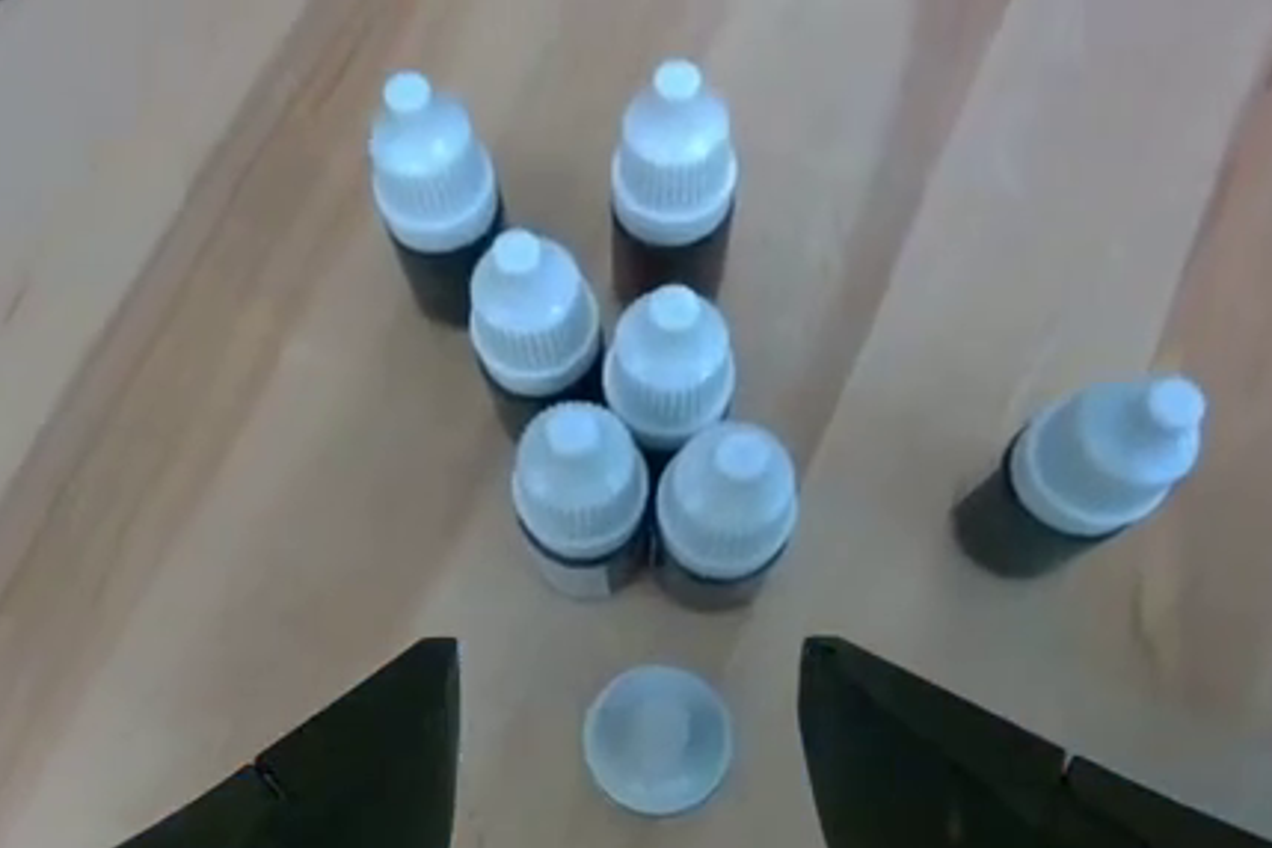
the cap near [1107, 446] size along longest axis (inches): 1.0
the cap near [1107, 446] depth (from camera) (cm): 11.2
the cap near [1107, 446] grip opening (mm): 17
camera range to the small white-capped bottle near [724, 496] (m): 0.115
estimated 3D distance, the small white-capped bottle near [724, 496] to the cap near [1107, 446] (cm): 4.5
